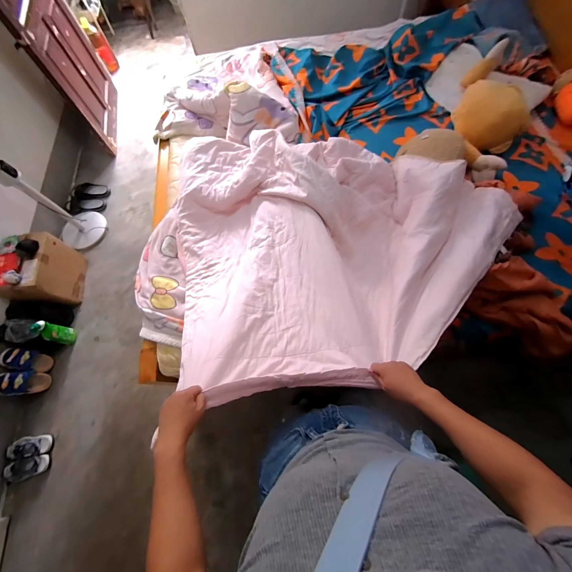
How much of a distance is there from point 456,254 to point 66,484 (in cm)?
194.5

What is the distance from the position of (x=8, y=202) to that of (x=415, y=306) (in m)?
2.113

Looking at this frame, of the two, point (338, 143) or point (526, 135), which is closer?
point (338, 143)

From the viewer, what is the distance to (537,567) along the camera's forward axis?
0.594 ft

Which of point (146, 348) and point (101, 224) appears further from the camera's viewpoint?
point (101, 224)

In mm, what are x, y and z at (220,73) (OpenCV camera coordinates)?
(-368, -1195, 1512)

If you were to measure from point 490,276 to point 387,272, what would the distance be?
0.310 m

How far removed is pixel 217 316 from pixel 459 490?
2.097ft

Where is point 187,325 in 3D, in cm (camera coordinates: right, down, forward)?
(-31.1, 12.4, 84.8)

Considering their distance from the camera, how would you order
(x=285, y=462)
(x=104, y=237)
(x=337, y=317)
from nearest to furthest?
1. (x=285, y=462)
2. (x=337, y=317)
3. (x=104, y=237)

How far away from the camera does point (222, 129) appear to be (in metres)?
1.338

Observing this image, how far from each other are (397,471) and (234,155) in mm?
1151

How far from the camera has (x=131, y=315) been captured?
1613mm

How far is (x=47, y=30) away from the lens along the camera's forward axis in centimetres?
168.4

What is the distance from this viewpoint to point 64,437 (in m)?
1.364

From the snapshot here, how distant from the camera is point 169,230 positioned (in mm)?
1068

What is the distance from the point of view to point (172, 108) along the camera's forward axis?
1407 millimetres

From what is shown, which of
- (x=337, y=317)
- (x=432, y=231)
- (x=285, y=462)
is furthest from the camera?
(x=432, y=231)

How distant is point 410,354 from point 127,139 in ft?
8.402

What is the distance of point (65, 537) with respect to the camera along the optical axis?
4.068ft

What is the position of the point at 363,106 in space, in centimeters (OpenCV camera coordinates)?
(39.8, -91.9, 137.3)

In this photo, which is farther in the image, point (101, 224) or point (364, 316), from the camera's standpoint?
point (101, 224)

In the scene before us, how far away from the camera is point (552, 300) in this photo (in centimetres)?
89.5
